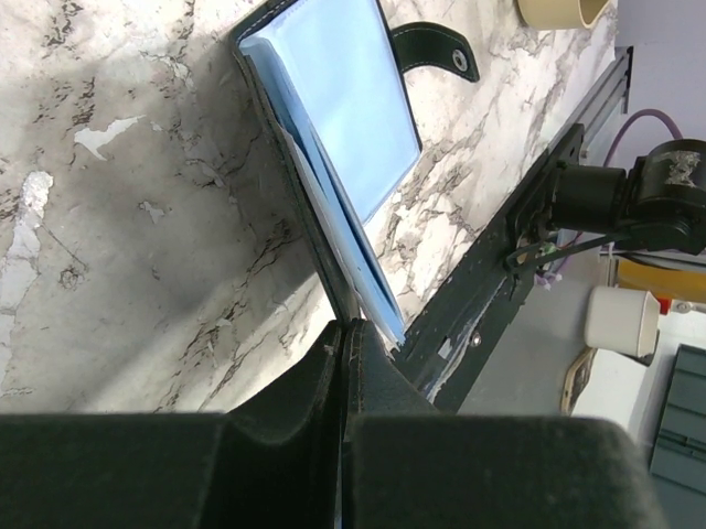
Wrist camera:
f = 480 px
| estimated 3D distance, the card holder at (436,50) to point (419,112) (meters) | 0.046 |
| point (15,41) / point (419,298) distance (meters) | 0.233 |
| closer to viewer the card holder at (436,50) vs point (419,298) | card holder at (436,50) |
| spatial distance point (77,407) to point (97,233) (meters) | 0.052 |
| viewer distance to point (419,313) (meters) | 0.305 |
